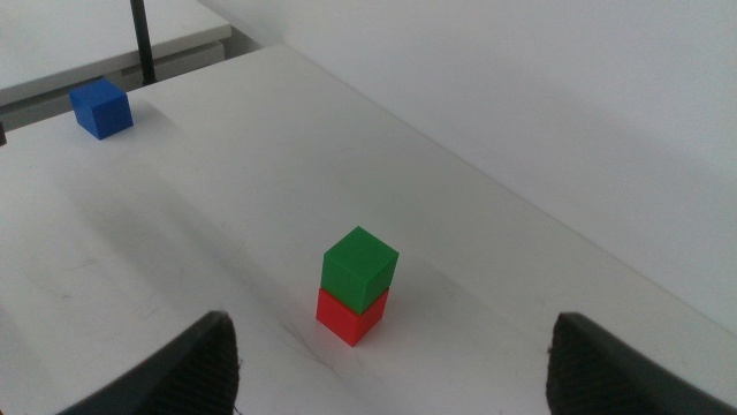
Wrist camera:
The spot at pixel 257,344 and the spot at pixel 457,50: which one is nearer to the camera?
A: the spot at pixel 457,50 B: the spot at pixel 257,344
B: the spot at pixel 257,344
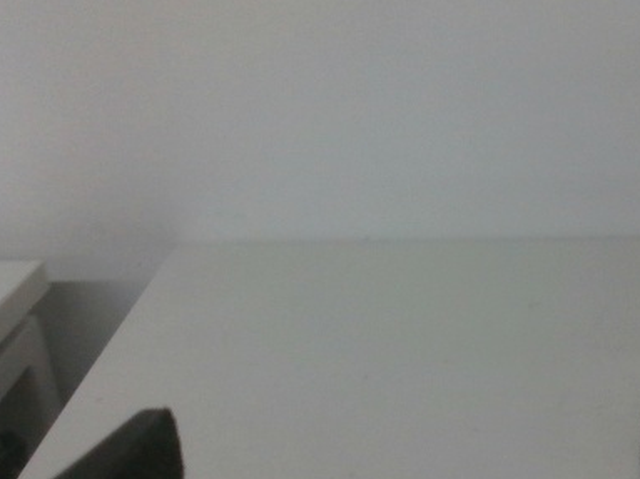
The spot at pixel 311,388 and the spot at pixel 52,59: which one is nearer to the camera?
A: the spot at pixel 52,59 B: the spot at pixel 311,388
B: the spot at pixel 311,388
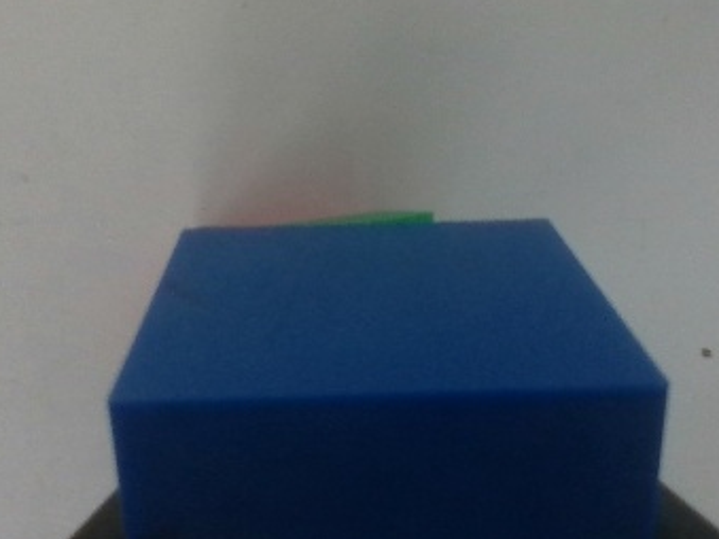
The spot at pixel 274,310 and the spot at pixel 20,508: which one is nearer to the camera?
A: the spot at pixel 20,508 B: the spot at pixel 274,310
B: the spot at pixel 274,310
